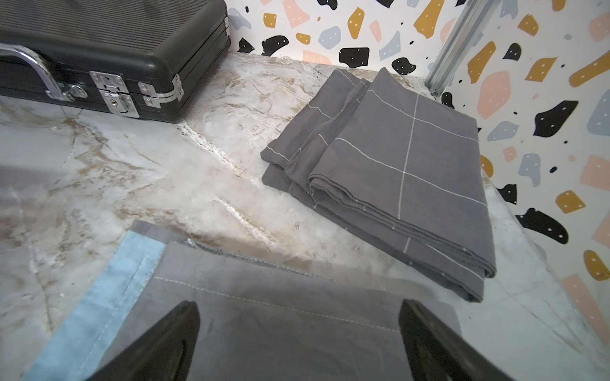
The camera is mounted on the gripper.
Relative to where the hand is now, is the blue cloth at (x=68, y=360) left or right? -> Left.
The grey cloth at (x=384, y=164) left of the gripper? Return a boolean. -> False
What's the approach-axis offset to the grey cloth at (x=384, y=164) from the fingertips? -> 14 centimeters.
